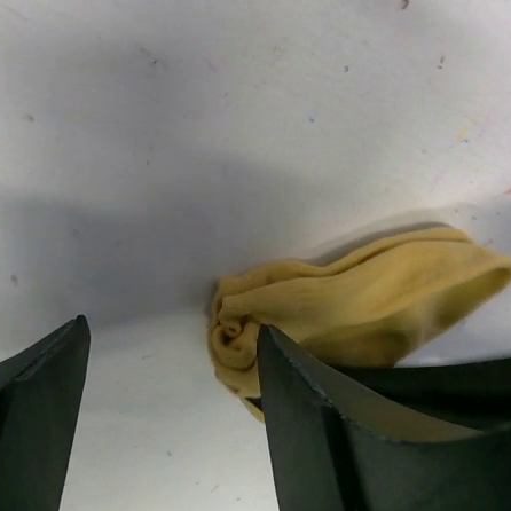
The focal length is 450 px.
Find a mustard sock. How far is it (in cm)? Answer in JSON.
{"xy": [364, 309], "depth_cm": 17.5}
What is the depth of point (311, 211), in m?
0.163
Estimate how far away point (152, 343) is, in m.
0.177
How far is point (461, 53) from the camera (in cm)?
14.4
